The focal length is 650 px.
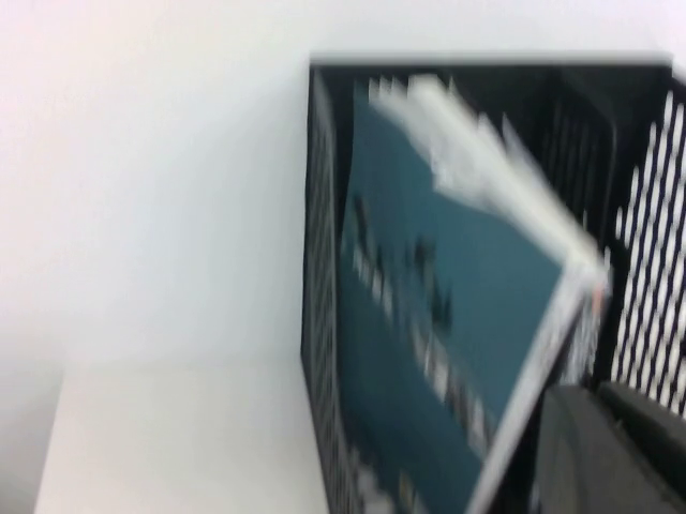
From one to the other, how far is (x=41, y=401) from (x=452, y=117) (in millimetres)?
424

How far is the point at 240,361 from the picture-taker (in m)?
0.581

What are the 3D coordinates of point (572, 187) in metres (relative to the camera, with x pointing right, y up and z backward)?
(0.159, 0.053, -0.443)

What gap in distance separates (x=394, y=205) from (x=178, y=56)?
0.165 metres

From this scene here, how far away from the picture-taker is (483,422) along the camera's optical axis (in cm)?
32.6

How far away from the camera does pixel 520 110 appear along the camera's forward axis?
45.5cm

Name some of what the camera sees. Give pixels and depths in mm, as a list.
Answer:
- stand (323,269): 439 mm

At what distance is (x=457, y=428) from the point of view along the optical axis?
35.1 centimetres

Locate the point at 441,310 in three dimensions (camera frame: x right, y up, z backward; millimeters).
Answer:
(55, -24, -351)

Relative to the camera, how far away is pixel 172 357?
561 mm

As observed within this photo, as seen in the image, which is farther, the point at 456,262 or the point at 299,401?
the point at 299,401

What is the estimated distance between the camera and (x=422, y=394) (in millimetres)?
384

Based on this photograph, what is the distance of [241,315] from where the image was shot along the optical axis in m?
0.548

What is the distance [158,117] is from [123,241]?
10.4 centimetres

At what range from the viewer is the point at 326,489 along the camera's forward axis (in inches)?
18.91

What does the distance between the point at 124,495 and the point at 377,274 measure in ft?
0.802

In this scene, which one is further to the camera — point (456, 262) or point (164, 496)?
point (164, 496)
